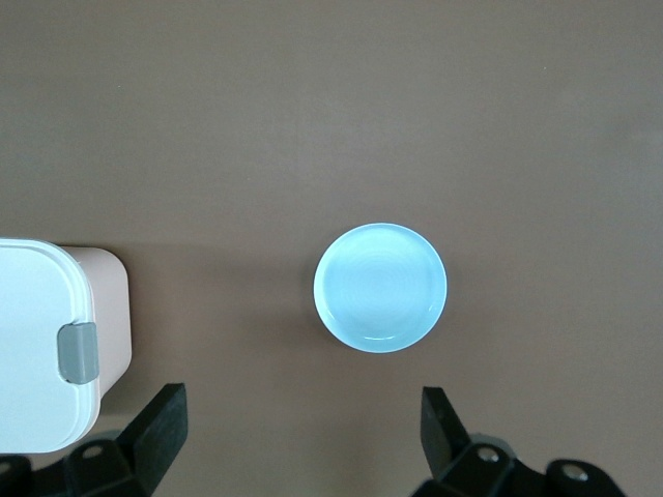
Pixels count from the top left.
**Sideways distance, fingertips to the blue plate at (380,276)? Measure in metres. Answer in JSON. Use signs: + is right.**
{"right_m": 0.081}

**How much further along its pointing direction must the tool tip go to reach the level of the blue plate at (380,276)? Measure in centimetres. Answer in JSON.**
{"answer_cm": 40.6}

